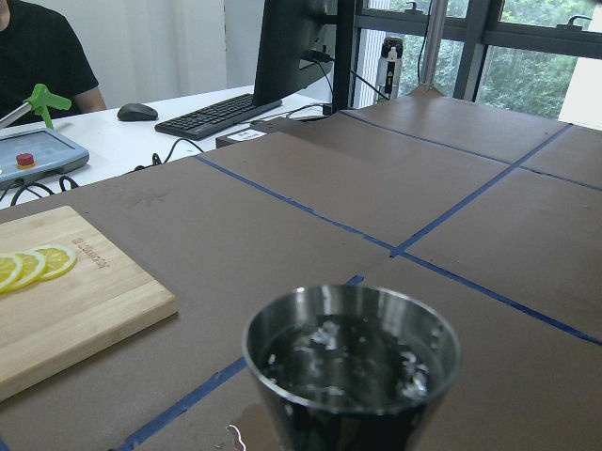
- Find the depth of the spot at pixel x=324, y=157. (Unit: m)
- 0.76 metres
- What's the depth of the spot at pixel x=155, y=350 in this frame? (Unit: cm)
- 36 centimetres
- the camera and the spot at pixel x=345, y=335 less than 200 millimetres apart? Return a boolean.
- True
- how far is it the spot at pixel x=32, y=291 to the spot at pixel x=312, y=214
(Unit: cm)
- 33 centimetres
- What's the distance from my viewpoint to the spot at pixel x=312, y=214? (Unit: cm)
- 58 centimetres
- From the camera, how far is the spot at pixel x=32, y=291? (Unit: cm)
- 38 centimetres
